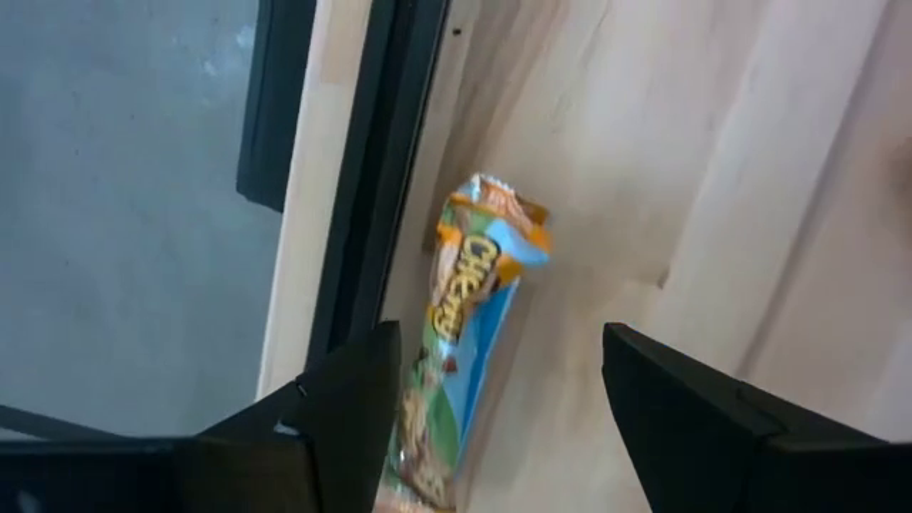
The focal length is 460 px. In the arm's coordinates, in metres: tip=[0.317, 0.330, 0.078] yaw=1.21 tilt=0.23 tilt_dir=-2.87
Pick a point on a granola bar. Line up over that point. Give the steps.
Granola bar: pixel (463, 328)
Going straight down, the gripper lands at: (510, 291)
Offset right in the picture ≈ -0.014 m
Offset up in the picture ≈ -0.008 m
Picture right, in the arm's axes = (cos(yaw), sin(yaw)) = (cos(1.21), sin(1.21)) = (0.353, 0.936)
Picture up, in the arm's axes = (-sin(yaw), cos(yaw)) = (-0.936, 0.353)
Move = offset right × picture right + offset up × picture up = -0.014 × (0.353, 0.936) + (-0.008) × (-0.936, 0.353) = (0.003, -0.016) m
New position = tip + move = (0.317, 0.330) + (0.003, -0.016) = (0.320, 0.314) m
Distance to move = √(0.003² + (-0.016)²) = 0.016 m
Lined up to begin with (within 0.02 m)? 0.016 < 0.02, so yes
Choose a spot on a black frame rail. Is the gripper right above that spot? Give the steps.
Black frame rail: pixel (374, 170)
Going straight down, the gripper lands at: (510, 291)
Offset right in the picture ≈ -0.041 m
Offset up in the picture ≈ 0.041 m
Picture right, in the arm's axes = (cos(yaw), sin(yaw)) = (cos(1.21), sin(1.21)) = (0.353, 0.936)
Picture up, in the arm's axes = (-sin(yaw), cos(yaw)) = (-0.936, 0.353)
Move = offset right × picture right + offset up × picture up = -0.041 × (0.353, 0.936) + 0.041 × (-0.936, 0.353) = (-0.053, -0.024) m
New position = tip + move = (0.317, 0.330) + (-0.053, -0.024) = (0.264, 0.306) m
Distance to move = √((-0.053)² + (-0.024)²) = 0.058 m
Lined up (within 0.02 m)? 0.058 ≥ 0.02, so no
